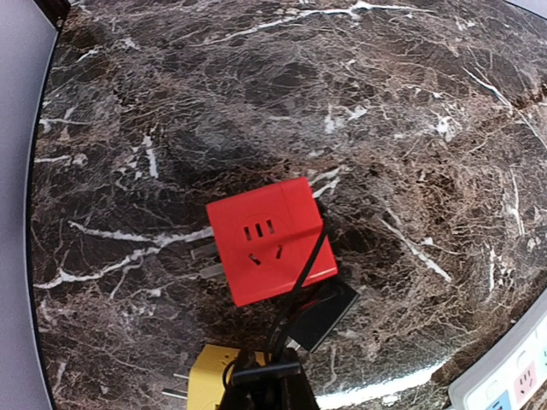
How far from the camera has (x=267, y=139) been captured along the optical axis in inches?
9.00

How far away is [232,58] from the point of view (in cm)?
24.2

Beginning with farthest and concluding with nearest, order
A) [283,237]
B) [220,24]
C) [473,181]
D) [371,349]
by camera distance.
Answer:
[220,24]
[473,181]
[371,349]
[283,237]

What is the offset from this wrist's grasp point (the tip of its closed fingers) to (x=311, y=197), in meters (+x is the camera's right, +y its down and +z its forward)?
(0.022, -0.059, 0.068)

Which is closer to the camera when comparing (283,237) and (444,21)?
(283,237)

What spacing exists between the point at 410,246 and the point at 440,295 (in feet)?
0.17

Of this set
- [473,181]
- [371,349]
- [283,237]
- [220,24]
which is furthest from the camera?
[220,24]

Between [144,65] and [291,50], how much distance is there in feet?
0.46

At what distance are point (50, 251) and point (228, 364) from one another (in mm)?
182

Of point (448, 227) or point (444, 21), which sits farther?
point (444, 21)

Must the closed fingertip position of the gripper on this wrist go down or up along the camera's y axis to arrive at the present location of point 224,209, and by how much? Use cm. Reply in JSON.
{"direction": "up", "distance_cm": 5.2}

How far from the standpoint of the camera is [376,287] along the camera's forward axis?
0.21 m

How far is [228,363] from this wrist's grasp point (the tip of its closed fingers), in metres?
0.09

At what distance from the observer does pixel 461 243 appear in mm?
217

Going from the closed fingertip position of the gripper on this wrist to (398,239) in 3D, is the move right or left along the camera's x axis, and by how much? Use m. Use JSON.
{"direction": "right", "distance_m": 0.103}

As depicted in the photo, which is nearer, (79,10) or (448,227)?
(448,227)

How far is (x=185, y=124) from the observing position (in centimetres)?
23.0

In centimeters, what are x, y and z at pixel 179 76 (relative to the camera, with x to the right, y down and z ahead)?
(-7.7, -11.6, 23.8)

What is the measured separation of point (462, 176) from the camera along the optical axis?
0.748 feet

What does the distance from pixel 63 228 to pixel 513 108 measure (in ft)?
1.60

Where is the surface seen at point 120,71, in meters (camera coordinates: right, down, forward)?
(-0.140, -0.130, 0.239)

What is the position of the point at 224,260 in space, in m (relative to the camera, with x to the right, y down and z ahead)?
(-0.022, 0.029, 0.153)

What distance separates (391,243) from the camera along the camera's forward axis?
216 millimetres

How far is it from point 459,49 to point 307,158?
24.4 cm

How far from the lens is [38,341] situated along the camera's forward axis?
0.630 ft

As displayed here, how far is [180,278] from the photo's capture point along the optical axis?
0.682ft

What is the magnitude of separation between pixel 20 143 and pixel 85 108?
83 millimetres
